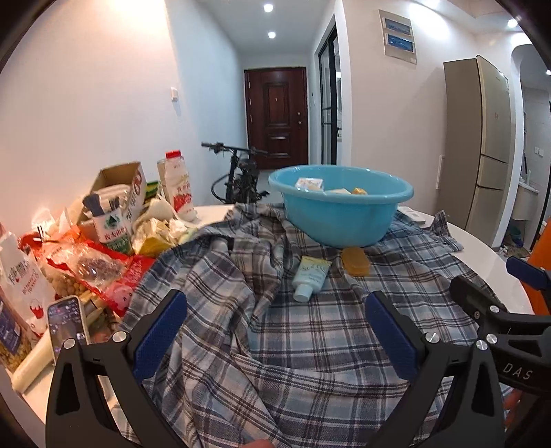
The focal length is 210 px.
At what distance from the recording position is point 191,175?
1.554m

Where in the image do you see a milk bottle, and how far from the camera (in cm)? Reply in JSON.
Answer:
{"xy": [177, 186], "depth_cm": 47.8}

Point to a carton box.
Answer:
(116, 192)

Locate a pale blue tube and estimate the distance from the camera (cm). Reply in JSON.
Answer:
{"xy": [310, 277], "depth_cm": 29.4}

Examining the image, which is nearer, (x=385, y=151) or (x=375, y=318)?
(x=375, y=318)

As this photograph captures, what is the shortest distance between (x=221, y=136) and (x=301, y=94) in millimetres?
2191

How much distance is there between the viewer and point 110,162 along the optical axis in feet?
2.199

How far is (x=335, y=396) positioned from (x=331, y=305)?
0.134 metres

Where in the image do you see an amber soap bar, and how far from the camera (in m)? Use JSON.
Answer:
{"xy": [356, 261], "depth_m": 0.328}

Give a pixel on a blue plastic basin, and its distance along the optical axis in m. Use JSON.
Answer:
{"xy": [339, 215], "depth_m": 0.324}

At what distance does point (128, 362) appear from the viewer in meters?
0.052

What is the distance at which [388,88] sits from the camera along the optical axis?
1198mm

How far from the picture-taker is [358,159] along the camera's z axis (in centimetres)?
150.7

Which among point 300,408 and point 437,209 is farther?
point 437,209

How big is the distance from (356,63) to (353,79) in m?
0.155

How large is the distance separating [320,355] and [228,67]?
3.206 metres

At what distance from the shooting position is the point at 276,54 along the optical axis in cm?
298.2

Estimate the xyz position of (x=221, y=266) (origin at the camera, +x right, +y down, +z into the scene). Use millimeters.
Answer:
(-77, 54, 301)

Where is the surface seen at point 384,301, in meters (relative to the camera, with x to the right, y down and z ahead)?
(0.054, 0.035, 0.091)

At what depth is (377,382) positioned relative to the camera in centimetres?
15.8

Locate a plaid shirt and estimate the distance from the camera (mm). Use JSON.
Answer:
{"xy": [275, 344], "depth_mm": 220}

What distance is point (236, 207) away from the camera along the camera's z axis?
1.674ft

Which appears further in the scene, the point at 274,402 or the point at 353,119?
the point at 353,119
